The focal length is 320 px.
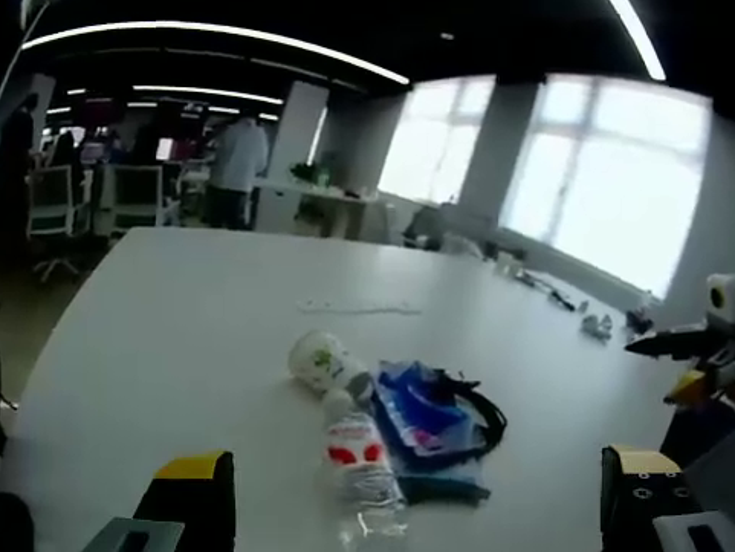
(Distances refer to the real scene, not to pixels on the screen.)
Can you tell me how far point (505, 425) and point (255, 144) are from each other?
8.942 ft

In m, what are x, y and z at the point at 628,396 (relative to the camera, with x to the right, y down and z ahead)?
(0.584, 0.256, 0.514)

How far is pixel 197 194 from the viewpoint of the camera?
3.010m

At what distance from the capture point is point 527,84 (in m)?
2.668

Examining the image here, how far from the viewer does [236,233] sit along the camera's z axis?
1.037 m

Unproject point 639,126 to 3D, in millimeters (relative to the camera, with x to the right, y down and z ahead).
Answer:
(2100, -1331, 1716)

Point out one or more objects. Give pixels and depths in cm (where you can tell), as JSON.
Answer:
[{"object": "coiled black cable", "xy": [480, 407]}, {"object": "clear plastic bottle", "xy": [364, 491]}, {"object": "white paper cup", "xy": [323, 358], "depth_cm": 35.6}, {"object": "white table", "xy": [193, 338], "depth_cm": 41.2}]

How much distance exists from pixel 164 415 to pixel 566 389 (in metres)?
0.643

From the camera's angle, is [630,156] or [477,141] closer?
[630,156]

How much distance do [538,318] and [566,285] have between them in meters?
1.168

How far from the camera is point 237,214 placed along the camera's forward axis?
2683 mm

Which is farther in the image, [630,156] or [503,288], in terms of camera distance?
[630,156]

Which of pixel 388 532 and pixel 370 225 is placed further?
pixel 370 225

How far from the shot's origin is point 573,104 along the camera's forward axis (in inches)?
88.25

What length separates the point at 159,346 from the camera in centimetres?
37.2

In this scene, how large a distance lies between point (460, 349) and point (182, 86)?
246.64 inches

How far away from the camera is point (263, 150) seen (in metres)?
2.556

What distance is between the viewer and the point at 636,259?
1.791 metres
